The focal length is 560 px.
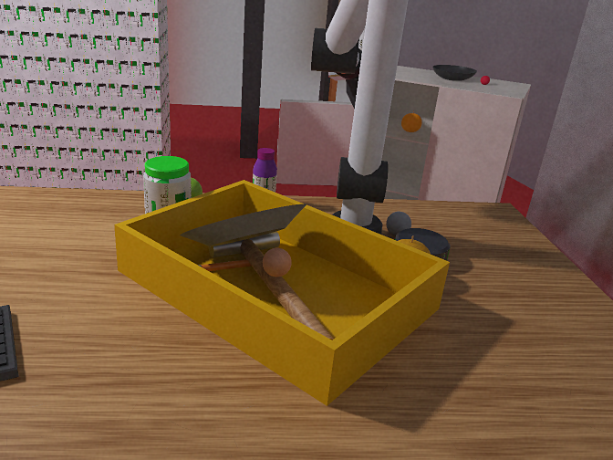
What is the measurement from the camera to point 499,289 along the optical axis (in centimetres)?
84.8

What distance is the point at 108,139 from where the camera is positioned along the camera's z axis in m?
2.120

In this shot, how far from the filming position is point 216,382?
0.612 m

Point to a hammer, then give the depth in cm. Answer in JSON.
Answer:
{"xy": [269, 280], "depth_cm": 76.9}

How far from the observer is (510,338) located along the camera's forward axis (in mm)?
741

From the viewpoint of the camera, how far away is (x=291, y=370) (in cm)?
61.7

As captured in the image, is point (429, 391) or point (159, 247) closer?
point (429, 391)

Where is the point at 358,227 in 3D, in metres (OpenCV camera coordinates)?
(0.075, -0.003, 0.823)

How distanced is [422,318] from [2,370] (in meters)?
0.508

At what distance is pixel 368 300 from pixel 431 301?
0.279ft

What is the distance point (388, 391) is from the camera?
24.75 inches

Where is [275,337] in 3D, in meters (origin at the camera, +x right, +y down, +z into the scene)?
(-0.034, 0.119, 0.617)

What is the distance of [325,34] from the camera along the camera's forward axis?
0.911m

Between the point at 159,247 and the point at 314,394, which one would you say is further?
the point at 159,247

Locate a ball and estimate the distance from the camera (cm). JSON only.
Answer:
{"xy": [398, 222], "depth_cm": 95.3}

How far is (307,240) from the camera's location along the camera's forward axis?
887 millimetres

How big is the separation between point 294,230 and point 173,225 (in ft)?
0.628

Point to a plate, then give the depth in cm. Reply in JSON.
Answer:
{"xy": [244, 226], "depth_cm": 72.8}

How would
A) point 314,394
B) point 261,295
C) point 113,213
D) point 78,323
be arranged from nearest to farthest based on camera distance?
point 314,394, point 78,323, point 261,295, point 113,213

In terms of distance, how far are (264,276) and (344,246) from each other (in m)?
0.137
